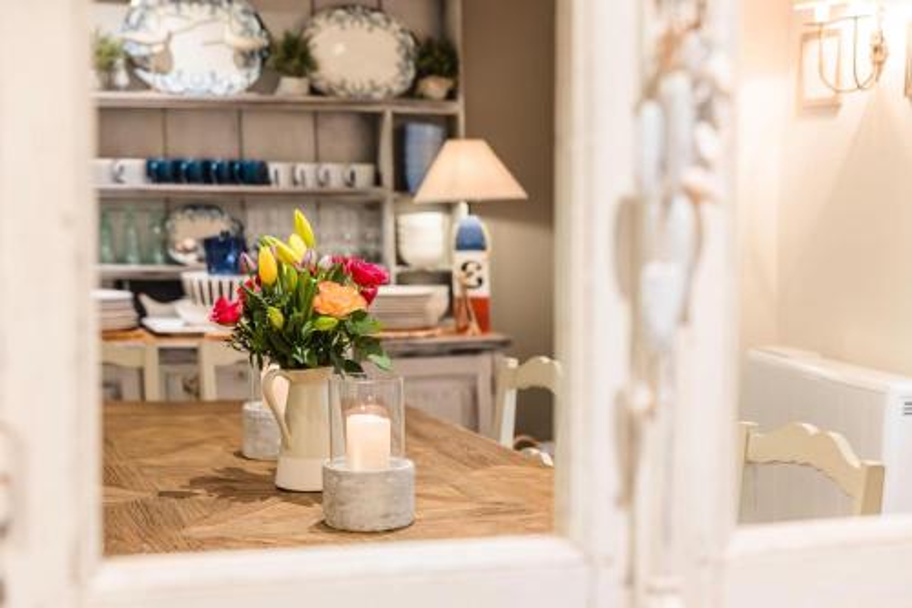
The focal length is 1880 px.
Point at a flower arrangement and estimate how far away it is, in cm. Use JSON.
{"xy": [305, 307], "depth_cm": 315.6}
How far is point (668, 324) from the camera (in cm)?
191.0
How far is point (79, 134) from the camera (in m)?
1.891
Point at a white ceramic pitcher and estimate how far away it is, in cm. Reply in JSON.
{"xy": [301, 426], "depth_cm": 316.6}
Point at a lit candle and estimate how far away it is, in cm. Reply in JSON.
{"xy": [367, 440], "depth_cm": 290.7}
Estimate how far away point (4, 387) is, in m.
1.881
